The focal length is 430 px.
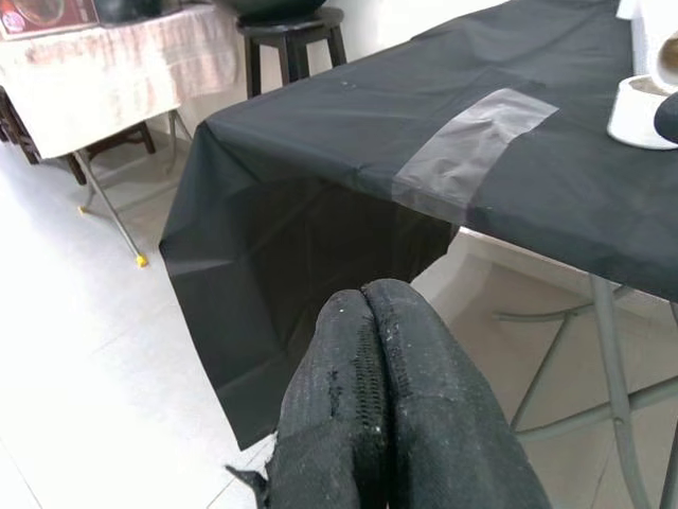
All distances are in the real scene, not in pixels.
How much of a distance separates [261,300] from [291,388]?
486mm

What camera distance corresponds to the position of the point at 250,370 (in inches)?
24.00

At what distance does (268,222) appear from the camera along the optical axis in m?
0.50

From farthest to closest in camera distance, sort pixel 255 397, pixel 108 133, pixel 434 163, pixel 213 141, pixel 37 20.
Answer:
pixel 108 133 > pixel 37 20 > pixel 255 397 > pixel 213 141 > pixel 434 163

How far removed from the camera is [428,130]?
0.36m

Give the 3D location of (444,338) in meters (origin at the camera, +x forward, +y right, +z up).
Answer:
(0.073, 0.017, -0.014)

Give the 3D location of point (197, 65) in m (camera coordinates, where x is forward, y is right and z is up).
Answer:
(1.170, -0.404, 0.528)

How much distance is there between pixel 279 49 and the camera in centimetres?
102.0

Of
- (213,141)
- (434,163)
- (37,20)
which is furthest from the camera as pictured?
(37,20)

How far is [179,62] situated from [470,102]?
0.98m

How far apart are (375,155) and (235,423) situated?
0.51m

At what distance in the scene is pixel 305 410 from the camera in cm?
6.4

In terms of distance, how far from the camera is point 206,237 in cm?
46.6

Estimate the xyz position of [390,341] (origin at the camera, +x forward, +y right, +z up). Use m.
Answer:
(0.072, 0.008, -0.014)

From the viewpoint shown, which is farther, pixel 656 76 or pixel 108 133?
pixel 108 133

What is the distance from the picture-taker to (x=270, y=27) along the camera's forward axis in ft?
3.23

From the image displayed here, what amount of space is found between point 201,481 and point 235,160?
71.3cm

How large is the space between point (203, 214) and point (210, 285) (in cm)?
9.4

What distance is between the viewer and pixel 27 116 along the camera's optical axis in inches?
36.07

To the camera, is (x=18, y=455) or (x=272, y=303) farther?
(x=18, y=455)

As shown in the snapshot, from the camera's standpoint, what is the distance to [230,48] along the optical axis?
1227 millimetres

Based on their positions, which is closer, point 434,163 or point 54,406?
point 434,163

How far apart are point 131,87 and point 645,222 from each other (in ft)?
3.75
